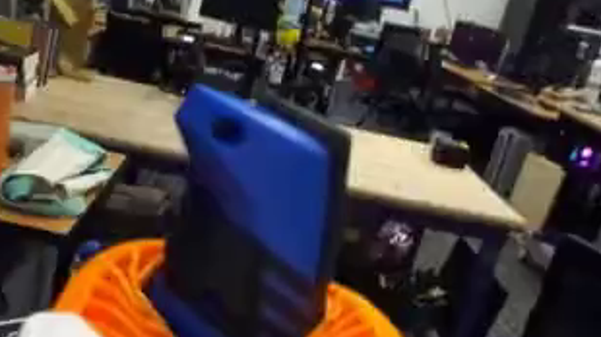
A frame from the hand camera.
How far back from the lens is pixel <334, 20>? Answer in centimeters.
Looks like 595 centimetres.
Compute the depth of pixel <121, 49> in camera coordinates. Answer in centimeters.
374 centimetres from the camera.
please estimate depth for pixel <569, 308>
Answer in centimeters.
Somewhere near 188 centimetres.
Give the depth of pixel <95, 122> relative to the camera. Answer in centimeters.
It's roughly 222 centimetres from the lens.
